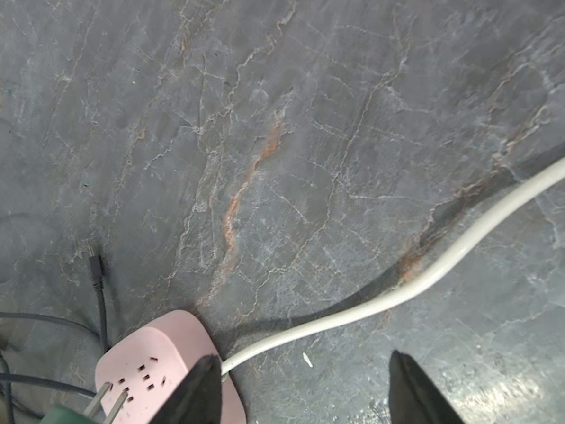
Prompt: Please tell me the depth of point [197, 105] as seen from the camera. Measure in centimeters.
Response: I'd say 21.0cm.

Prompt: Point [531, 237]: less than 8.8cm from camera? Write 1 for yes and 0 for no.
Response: 0

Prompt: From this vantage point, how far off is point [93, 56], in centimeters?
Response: Roughly 25.0cm.

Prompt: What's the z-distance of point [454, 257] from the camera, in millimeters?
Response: About 143mm.

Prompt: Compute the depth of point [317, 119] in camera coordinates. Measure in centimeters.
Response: Roughly 17.2cm.

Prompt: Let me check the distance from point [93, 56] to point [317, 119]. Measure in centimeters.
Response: Roughly 19.4cm in a straight line.

